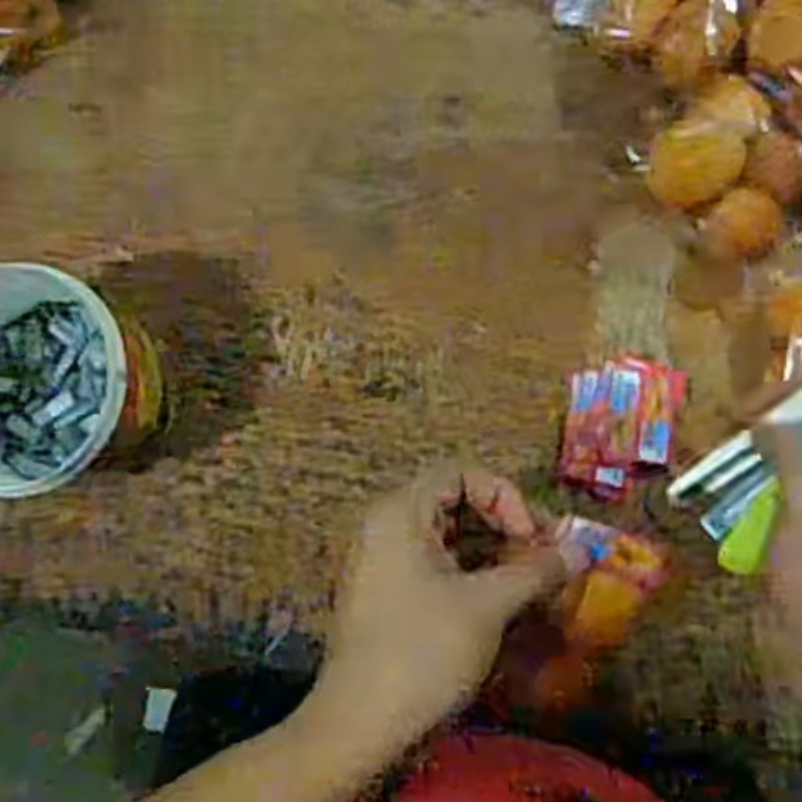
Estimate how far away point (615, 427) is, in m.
0.643
